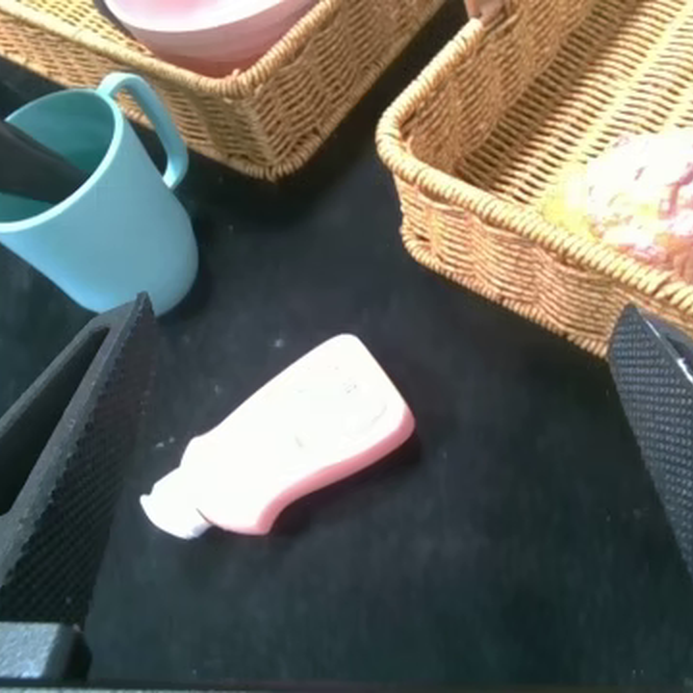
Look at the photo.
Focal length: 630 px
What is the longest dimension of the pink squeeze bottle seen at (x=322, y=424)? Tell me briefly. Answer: I'd put the pink squeeze bottle seen at (x=322, y=424) at 0.111 m.
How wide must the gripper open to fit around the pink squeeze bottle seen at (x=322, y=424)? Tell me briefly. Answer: Probably around 0.046 m.
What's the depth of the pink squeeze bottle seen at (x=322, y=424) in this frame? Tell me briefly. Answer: About 0.252 m.
